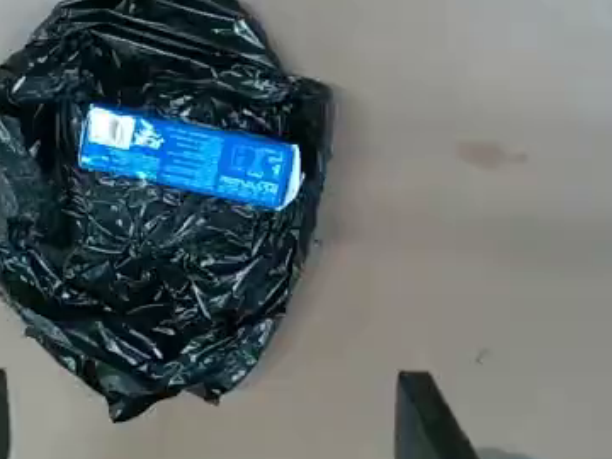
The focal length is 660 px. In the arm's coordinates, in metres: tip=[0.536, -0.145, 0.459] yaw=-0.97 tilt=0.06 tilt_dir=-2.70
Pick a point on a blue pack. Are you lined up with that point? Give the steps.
Blue pack: pixel (243, 167)
Spot straight below the gripper: (243, 138)
Offset right in the image ≈ 0.000 m
Offset up in the image ≈ -0.024 m
Image right, in the arm's axes = (cos(yaw), sin(yaw)) = (cos(-0.97), sin(-0.97)) = (0.565, -0.825)
Image up, in the arm's axes = (-sin(yaw), cos(yaw)) = (0.825, 0.565)
Move = offset right · image right + offset up · image up = 0.000 · (0.565, -0.825) + (-0.024) · (0.825, 0.565) = (-0.020, -0.014) m
Target = tip + move = (0.536, -0.145) + (-0.020, -0.014) = (0.516, -0.159) m
Length of the move = √((-0.020)² + (-0.014)²) = 0.024 m
Lined up (within 0.02 m)? 0.024 ≥ 0.02, so no
